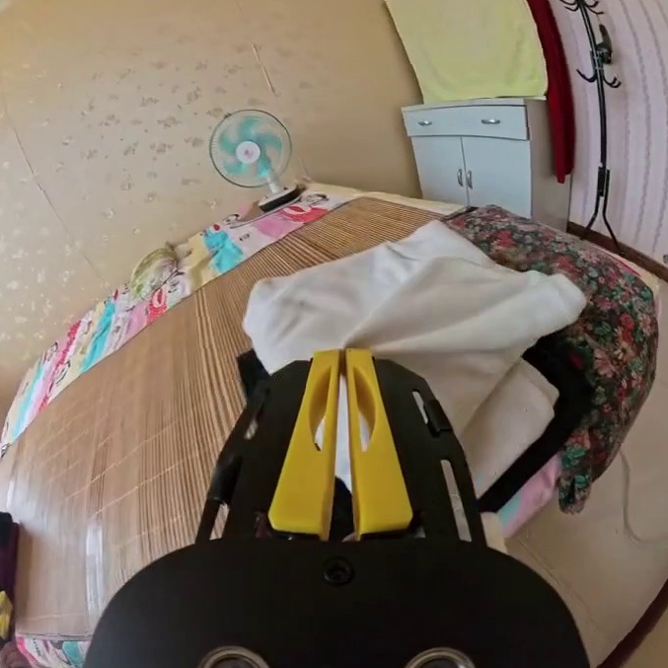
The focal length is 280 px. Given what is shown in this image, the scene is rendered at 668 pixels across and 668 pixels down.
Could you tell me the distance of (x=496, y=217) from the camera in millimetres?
484

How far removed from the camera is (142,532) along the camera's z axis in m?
0.29

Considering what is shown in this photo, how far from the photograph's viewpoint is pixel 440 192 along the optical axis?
1.70m

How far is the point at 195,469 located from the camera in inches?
13.92

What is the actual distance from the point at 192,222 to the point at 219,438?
4.556 ft

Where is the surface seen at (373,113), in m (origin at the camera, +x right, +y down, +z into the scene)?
(0.247, -1.430, 1.474)

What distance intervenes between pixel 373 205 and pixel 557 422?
2.575 feet

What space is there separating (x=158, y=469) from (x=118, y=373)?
1.461 feet

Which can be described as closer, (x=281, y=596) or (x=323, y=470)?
(x=281, y=596)

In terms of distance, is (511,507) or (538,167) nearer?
(511,507)

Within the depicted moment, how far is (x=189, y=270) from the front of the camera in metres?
0.97

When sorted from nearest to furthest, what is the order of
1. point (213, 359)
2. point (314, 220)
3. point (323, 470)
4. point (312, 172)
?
point (323, 470), point (213, 359), point (314, 220), point (312, 172)

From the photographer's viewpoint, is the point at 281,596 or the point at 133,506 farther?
the point at 133,506

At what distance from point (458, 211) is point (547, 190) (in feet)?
4.07

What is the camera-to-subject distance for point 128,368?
64.6 centimetres

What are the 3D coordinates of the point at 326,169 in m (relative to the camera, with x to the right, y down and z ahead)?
(-0.050, -1.010, 1.542)

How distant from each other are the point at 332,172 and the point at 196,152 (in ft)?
2.62

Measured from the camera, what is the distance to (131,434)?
17.82 inches

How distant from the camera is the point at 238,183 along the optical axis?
1.19 meters

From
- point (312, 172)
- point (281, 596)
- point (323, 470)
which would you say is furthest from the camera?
point (312, 172)

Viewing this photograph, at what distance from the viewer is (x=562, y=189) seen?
4.109 ft

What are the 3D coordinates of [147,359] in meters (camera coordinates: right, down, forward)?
(-0.498, 0.060, 0.640)

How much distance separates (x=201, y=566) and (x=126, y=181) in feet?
5.57
